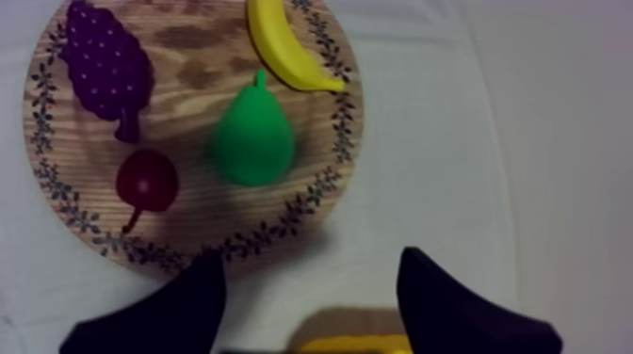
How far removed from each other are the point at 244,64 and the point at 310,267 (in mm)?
188

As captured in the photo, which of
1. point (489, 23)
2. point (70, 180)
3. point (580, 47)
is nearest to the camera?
point (70, 180)

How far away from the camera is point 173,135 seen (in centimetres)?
27.4

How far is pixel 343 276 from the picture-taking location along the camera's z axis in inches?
13.01

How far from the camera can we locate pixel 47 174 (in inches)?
8.78

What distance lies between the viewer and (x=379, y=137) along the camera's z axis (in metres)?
0.354

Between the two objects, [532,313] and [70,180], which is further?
[532,313]

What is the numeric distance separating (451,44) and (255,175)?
29.6cm

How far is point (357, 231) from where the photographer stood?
0.339 metres

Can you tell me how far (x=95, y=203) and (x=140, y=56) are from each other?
0.117m

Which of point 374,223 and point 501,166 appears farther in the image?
point 501,166

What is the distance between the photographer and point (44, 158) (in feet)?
0.731

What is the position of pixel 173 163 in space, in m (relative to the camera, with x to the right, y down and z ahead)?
(-0.122, -0.012, 0.273)

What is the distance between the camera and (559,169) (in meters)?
0.369

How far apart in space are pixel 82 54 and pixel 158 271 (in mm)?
172

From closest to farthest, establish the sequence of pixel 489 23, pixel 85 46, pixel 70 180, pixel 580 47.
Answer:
pixel 85 46 → pixel 70 180 → pixel 580 47 → pixel 489 23

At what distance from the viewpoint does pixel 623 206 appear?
303mm

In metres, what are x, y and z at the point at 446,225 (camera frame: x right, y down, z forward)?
(0.131, 0.051, 0.383)

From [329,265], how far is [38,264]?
25.6 cm

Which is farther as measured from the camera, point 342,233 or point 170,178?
point 342,233

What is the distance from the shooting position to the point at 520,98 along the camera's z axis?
393 millimetres

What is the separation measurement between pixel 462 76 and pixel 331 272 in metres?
0.274

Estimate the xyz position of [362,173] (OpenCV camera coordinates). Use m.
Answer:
(0.033, -0.005, 0.344)
